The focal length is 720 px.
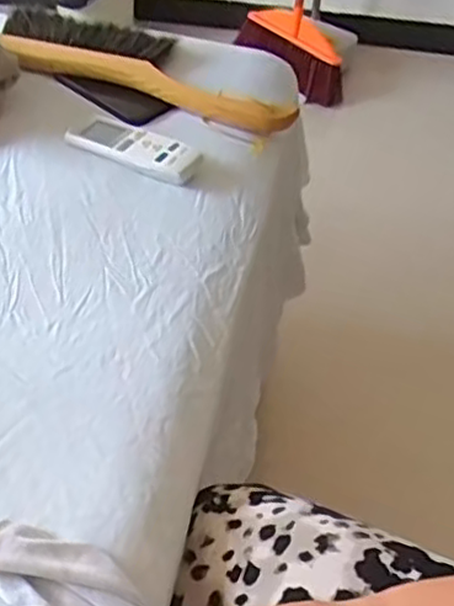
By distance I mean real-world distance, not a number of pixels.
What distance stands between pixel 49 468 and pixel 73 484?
0.02m

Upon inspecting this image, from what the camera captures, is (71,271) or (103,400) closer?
(103,400)

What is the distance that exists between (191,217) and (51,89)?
0.30m

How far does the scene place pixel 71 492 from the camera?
1.647 feet

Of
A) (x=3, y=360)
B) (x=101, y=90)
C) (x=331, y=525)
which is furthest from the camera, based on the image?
(x=101, y=90)

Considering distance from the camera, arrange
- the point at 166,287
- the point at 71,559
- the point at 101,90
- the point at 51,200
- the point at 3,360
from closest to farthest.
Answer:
the point at 71,559 → the point at 3,360 → the point at 166,287 → the point at 51,200 → the point at 101,90

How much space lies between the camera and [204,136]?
2.784ft

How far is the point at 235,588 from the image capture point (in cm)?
50.1

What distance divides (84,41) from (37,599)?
73.2 centimetres

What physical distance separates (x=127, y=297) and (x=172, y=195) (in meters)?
0.15

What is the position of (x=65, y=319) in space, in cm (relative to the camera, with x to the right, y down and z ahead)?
(-14.2, 1.5, 62.0)

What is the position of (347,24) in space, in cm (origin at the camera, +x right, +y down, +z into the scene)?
(37.6, -88.2, 241.5)

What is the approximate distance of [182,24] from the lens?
2605mm

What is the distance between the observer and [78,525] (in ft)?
1.59

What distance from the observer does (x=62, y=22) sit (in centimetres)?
94.0

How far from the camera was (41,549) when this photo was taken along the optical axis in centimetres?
44.6

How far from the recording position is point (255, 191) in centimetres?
80.0

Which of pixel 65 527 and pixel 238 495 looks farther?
pixel 238 495

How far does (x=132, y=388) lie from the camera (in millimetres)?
567

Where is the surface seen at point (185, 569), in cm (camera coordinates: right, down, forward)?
(-3.1, 20.0, 52.2)

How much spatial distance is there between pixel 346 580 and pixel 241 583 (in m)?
0.07

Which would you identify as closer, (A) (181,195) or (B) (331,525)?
(B) (331,525)

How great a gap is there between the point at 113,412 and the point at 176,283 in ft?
0.49
